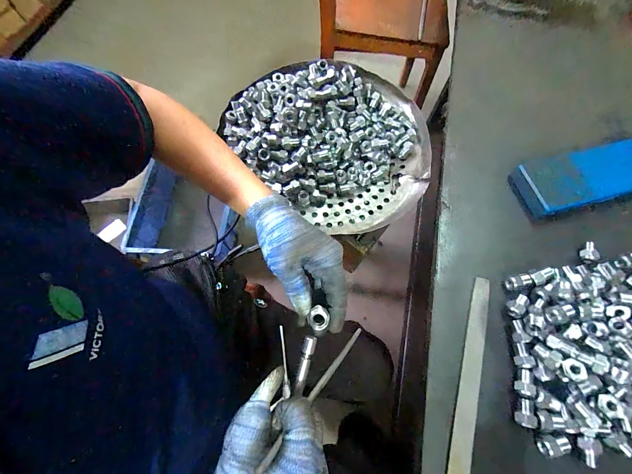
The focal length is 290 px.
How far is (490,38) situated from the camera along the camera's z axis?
0.702 m

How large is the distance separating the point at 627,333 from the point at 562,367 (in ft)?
0.327

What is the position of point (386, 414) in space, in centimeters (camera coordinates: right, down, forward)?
(12.9, 32.4, 53.5)

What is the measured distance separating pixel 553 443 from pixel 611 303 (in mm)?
187

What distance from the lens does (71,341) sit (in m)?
0.179

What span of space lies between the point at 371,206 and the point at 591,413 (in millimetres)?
382

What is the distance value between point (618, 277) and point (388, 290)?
0.635 m

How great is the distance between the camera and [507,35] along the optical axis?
2.242 feet

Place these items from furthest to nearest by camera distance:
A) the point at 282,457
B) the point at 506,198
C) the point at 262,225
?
1. the point at 506,198
2. the point at 262,225
3. the point at 282,457

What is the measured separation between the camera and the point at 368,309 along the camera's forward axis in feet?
3.231

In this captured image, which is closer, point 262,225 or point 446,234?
point 262,225

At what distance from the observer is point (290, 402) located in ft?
0.763

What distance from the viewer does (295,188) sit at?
0.486m

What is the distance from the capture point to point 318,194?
1.672 ft

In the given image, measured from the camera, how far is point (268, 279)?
1.016 meters

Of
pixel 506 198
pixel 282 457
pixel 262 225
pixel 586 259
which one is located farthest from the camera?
pixel 506 198

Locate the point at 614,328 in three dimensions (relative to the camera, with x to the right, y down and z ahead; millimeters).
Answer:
(374, 115, 361)

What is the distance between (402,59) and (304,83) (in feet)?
2.842

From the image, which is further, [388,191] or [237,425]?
[388,191]

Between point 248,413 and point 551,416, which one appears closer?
point 248,413

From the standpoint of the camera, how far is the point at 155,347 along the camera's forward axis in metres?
0.303

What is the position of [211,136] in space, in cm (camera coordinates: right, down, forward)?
(-11.1, -10.8, 31.3)

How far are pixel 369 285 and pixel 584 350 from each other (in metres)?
0.690
